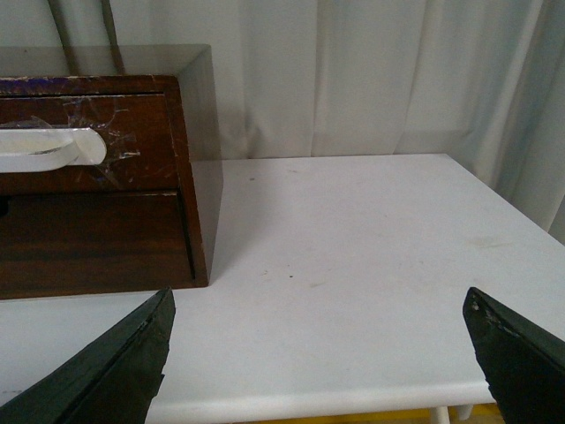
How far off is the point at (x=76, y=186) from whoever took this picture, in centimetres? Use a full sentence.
The point at (x=76, y=186) sits 30.1 centimetres from the camera.
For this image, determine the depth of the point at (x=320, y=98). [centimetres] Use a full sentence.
The distance between the lens and the point at (x=320, y=98) is 61.4 centimetres.
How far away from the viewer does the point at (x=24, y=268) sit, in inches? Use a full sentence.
The camera is separated from the point at (x=24, y=268) by 13.4 inches.
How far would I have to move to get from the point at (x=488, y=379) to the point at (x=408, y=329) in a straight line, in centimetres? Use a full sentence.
The distance separating the point at (x=488, y=379) and the point at (x=408, y=329) is roughly 26.2 centimetres.
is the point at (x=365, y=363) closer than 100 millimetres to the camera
No.
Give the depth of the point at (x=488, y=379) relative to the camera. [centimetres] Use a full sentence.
The depth of the point at (x=488, y=379) is 9.0 centimetres.
